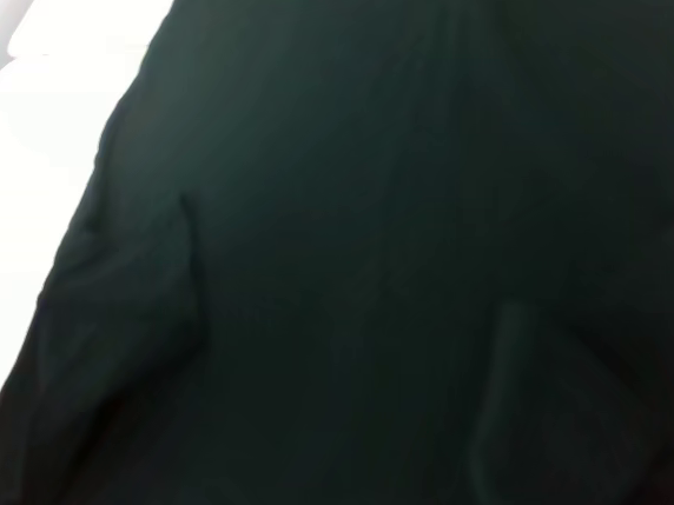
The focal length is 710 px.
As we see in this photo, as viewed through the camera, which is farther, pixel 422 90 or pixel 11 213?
pixel 11 213

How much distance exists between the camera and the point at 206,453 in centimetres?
32.7

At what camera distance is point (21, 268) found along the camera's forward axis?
0.495m

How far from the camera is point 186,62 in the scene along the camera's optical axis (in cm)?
50.8

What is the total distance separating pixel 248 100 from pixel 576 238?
240 mm

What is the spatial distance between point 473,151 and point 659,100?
79 mm

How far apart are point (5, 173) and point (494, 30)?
16.05 inches

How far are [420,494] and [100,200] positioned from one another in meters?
0.311

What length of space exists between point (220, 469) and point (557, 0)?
27.0cm

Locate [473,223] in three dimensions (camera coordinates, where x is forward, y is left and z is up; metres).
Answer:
(0.305, -0.058, 0.013)

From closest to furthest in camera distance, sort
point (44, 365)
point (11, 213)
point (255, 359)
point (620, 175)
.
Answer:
point (620, 175) < point (255, 359) < point (44, 365) < point (11, 213)

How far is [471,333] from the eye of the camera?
0.916 ft

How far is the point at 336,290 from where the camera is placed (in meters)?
0.329

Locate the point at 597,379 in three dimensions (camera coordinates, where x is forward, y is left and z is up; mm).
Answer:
(247, -91, -44)

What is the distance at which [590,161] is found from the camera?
29.0 centimetres

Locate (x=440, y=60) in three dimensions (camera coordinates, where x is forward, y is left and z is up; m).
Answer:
(0.369, -0.053, 0.100)

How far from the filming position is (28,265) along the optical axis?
492 mm

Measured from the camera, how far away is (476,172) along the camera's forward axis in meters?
0.318

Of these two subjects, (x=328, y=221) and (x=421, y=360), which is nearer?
(x=421, y=360)

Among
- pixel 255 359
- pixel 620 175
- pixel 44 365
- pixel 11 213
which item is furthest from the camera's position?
pixel 11 213

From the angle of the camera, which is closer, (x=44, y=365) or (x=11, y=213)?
(x=44, y=365)

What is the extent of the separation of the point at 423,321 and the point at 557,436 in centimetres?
7.2

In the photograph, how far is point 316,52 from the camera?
430mm
